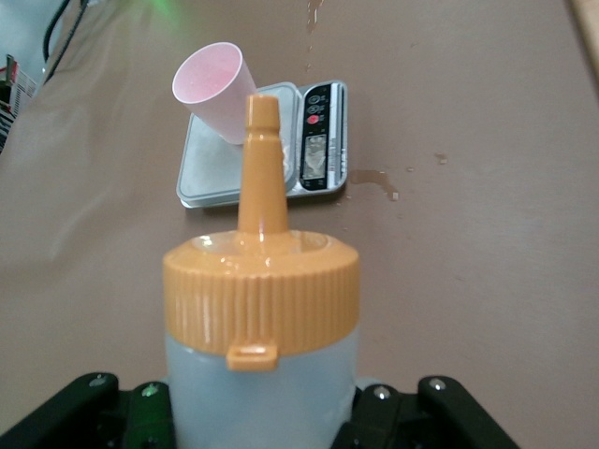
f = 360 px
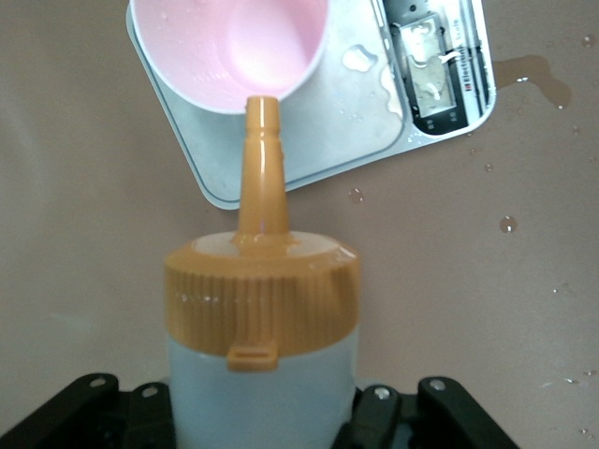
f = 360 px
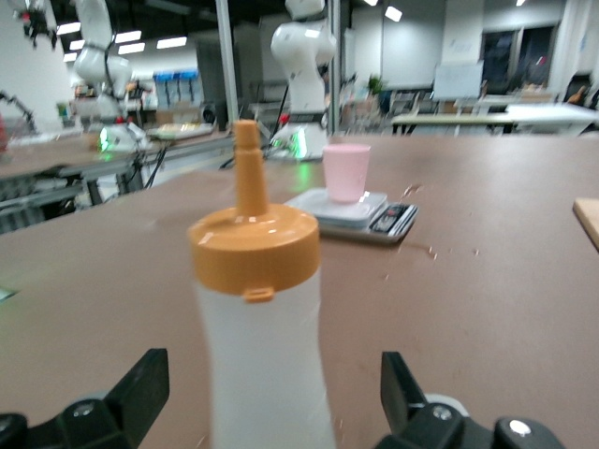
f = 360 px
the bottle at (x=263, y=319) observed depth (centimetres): 12.7
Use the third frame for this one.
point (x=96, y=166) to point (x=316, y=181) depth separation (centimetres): 53.4
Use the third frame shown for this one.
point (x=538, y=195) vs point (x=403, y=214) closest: point (x=403, y=214)
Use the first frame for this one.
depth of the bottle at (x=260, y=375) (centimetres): 7.1
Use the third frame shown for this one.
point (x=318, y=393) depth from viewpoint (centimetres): 15.9
